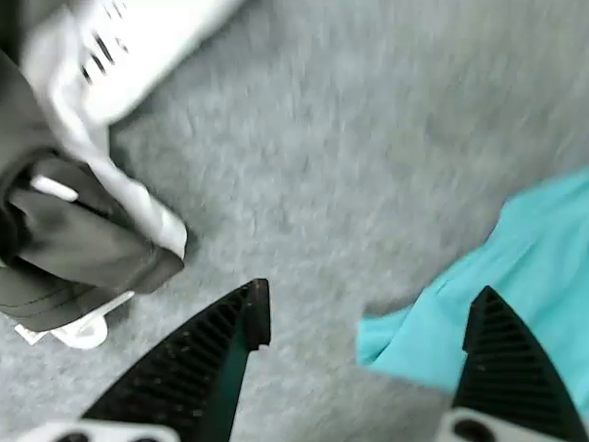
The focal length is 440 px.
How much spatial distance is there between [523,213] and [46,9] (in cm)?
27.7

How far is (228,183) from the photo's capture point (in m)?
0.263

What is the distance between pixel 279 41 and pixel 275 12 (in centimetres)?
1.6

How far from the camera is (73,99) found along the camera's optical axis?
250mm

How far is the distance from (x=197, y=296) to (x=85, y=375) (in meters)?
0.088

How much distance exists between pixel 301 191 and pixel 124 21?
0.135 m

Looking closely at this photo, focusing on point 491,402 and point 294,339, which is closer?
point 491,402

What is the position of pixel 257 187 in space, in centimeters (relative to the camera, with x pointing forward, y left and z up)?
(26.4, 2.2, 2.0)

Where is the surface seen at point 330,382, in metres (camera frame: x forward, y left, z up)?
(0.279, -0.022, -0.102)

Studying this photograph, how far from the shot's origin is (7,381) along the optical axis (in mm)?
277

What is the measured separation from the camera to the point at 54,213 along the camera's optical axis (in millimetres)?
204

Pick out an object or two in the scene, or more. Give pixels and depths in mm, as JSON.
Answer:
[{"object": "dark grey folded cloth", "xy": [75, 245], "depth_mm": 215}]

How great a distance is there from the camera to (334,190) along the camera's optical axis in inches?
10.44

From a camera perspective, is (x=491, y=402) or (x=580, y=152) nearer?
(x=491, y=402)

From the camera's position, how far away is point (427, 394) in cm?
28.2

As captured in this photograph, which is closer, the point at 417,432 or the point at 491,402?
the point at 491,402

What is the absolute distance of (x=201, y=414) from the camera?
0.081 metres

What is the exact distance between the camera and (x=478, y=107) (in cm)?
25.8
